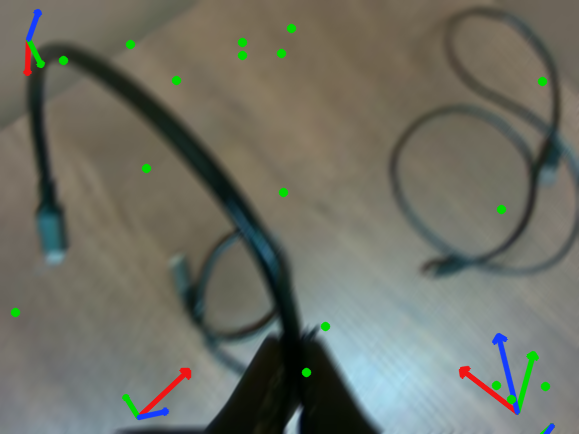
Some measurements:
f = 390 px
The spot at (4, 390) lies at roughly 11 in from the camera.
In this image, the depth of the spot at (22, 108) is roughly 12 in.
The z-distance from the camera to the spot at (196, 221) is 12 in.
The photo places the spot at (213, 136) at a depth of 12 in.
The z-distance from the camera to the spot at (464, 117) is 13 in.
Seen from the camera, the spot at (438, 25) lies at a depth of 14 in.
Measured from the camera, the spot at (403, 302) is 12 in away.
